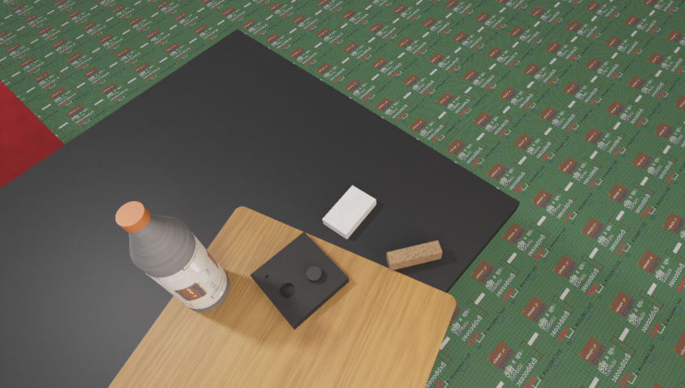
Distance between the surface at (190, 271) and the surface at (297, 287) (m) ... 0.151m
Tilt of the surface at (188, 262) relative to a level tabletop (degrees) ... 90 degrees
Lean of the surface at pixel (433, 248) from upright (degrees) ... 89 degrees
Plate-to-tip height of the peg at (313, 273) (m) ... 0.009m
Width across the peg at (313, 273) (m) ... 0.021m
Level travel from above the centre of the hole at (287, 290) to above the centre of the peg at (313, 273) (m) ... 0.043m
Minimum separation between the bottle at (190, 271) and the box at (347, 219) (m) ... 0.162m
